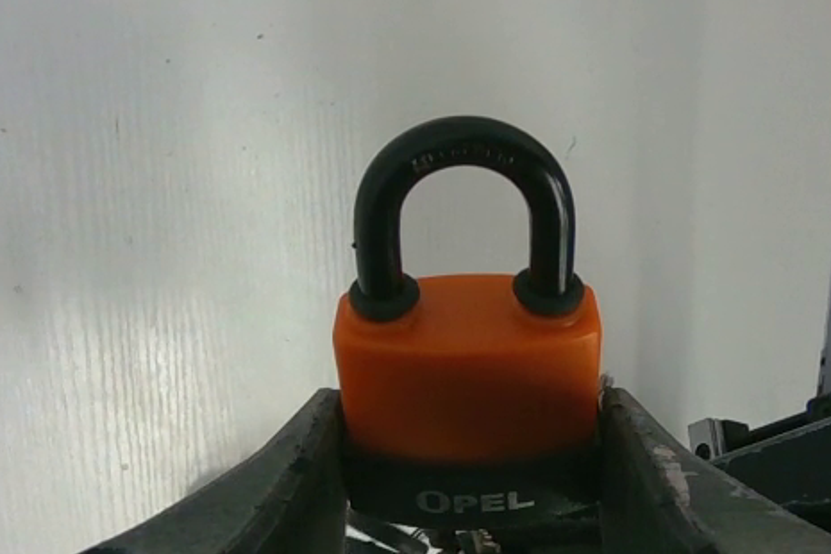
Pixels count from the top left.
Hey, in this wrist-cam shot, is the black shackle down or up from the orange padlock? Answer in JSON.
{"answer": "up"}
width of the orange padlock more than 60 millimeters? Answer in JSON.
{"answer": false}
